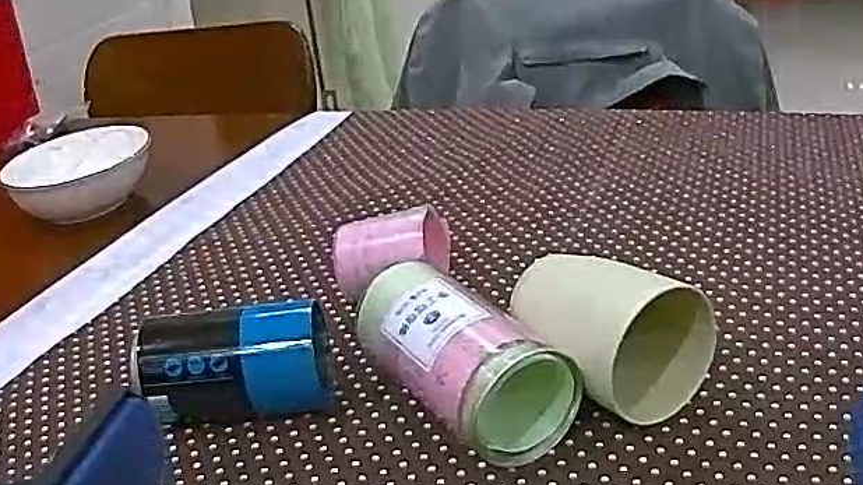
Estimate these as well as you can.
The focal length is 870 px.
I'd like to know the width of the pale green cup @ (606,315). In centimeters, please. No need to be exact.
It measures about 6 centimeters.
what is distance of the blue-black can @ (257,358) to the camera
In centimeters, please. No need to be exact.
The depth is 45 centimeters.
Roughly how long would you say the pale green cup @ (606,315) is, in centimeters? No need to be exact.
Around 12 centimeters, longest side.
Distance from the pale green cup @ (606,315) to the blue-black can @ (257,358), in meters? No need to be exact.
~0.19 meters
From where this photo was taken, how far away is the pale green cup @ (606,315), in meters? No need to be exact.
0.43 meters from the camera.
